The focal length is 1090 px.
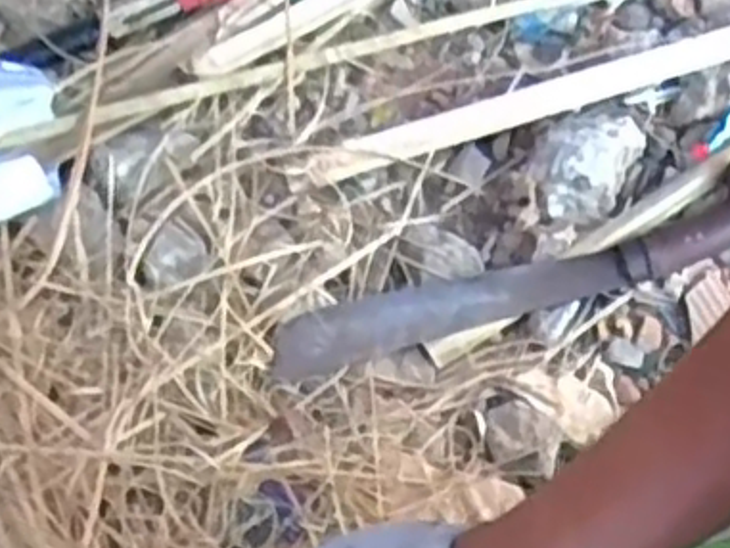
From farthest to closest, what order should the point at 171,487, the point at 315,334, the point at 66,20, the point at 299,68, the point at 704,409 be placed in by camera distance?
the point at 66,20 → the point at 299,68 → the point at 315,334 → the point at 171,487 → the point at 704,409

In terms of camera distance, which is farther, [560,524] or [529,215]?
[529,215]

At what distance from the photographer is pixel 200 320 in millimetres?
828

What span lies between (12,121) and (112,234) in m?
0.12

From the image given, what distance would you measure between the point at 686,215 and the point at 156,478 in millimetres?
436

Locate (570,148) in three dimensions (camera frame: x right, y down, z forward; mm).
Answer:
(160, -98, 837)

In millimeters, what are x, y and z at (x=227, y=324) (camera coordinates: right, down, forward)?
(-100, 38, 819)

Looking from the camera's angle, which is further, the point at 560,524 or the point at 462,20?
the point at 462,20

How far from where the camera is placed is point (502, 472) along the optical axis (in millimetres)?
766

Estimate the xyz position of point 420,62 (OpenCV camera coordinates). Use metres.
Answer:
(0.049, -0.183, 0.949)

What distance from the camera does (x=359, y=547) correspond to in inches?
16.84

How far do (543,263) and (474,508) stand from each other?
191 millimetres

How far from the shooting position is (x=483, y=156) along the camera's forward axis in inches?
35.06

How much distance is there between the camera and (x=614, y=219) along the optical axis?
2.732 feet

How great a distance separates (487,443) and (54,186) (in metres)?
0.37

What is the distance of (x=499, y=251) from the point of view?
0.85 m

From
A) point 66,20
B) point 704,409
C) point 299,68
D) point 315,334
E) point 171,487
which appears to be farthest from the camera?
point 66,20

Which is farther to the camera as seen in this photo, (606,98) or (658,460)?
(606,98)

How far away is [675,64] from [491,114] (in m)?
0.16

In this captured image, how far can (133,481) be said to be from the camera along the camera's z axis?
738 millimetres

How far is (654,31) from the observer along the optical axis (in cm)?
90.8

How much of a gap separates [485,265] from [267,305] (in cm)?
17.2

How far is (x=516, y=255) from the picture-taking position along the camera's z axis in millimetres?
841
